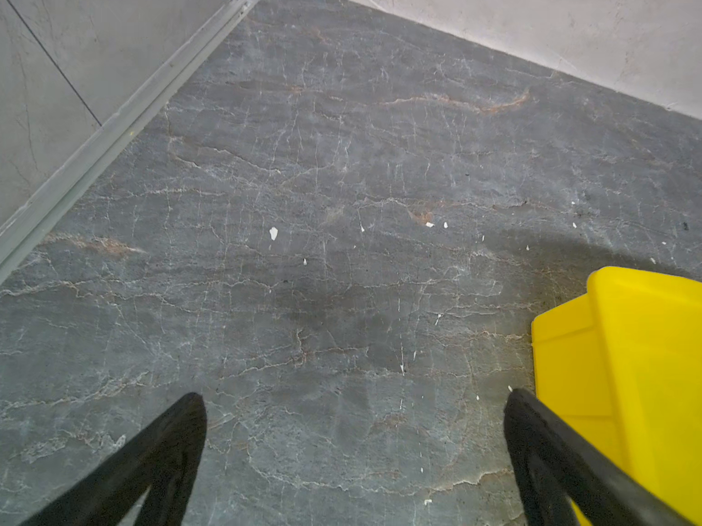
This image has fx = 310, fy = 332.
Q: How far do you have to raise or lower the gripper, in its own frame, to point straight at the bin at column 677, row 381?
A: Move the gripper 10.2 centimeters down.
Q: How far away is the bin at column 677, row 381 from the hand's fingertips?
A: 27.7 centimeters in a straight line.
